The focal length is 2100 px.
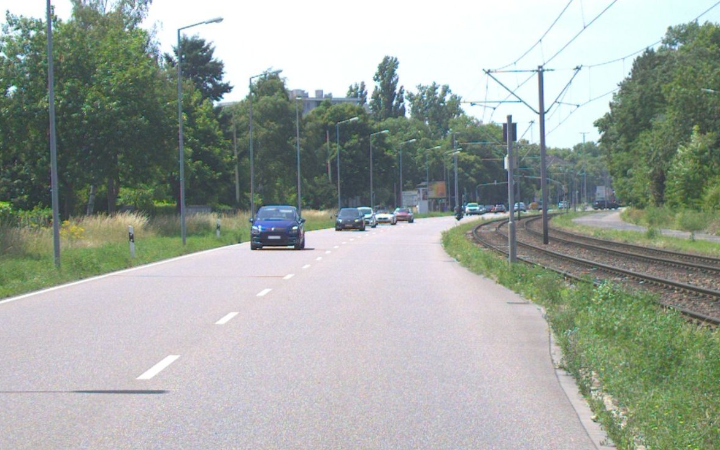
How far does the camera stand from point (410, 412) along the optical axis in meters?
15.8

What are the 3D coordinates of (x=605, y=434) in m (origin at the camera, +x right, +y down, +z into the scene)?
(1.66, 1.40, 14.18)

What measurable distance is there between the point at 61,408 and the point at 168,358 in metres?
5.49

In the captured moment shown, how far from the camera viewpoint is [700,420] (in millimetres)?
12902

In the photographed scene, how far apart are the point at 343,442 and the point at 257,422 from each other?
143cm

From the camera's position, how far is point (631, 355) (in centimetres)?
1983

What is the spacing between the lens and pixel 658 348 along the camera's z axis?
1861cm

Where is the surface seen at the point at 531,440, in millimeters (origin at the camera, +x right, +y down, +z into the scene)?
(1138, 1419, 13925)

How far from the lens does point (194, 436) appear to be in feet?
46.5

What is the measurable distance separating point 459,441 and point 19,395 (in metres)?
4.96

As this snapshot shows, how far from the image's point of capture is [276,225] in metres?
77.5

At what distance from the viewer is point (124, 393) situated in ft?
57.4

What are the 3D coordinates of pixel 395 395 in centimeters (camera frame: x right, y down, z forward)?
(30, 140, 1738)

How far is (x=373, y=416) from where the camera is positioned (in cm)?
1544

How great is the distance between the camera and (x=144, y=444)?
44.7 feet
